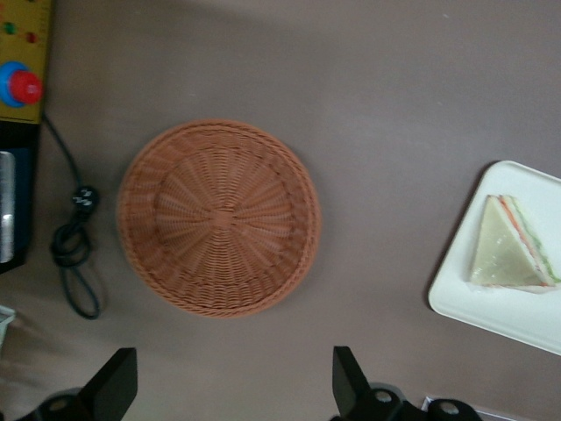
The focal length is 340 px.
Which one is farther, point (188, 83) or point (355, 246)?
point (355, 246)

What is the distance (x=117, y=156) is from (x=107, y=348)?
33.5cm

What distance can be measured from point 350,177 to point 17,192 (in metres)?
0.49

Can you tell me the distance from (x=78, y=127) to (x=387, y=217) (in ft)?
1.65

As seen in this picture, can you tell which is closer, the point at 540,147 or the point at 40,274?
the point at 540,147

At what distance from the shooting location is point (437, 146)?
1.701 ft

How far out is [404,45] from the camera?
49.3 centimetres

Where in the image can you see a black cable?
(74, 254)

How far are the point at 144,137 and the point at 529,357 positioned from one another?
736 mm

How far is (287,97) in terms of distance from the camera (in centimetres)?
50.9

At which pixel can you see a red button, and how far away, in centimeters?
(19, 83), 43.4 centimeters

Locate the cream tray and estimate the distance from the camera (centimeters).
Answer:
(526, 310), 56.5 centimeters

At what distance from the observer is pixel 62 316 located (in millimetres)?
581

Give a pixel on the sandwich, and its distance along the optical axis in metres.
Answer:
(513,248), 0.538 metres

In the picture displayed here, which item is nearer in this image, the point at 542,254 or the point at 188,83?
the point at 188,83

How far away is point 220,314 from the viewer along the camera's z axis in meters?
0.52

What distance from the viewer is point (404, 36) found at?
0.49 metres

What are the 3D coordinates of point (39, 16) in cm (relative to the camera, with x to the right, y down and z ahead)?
(-32.7, -26.7, 45.7)

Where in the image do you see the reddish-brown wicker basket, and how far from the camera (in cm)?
(220,218), 53.2 cm

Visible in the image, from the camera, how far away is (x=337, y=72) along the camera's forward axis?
1.644 ft

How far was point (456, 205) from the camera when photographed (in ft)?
1.75

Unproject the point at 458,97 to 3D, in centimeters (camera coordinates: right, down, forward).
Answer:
(26.3, -17.5, 50.5)
